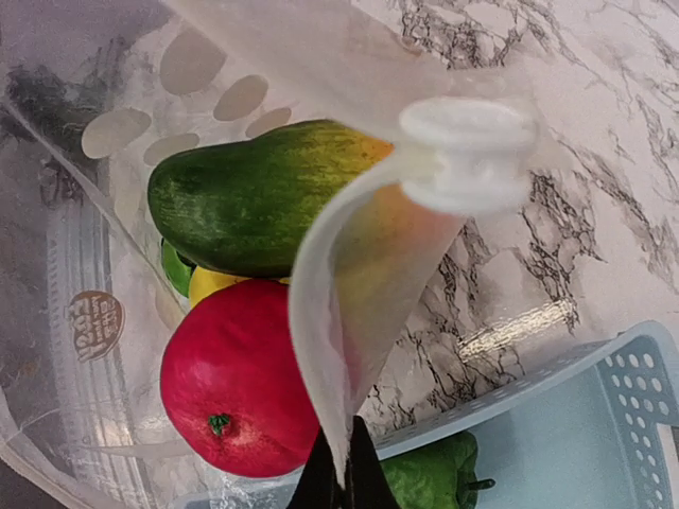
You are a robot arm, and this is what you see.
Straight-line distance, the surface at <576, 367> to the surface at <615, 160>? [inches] 7.4 inches
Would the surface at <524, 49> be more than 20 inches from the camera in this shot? no
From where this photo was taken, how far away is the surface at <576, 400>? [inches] 7.6 inches
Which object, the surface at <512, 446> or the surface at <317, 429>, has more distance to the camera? the surface at <512, 446>
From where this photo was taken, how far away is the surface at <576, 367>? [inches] 5.3 inches
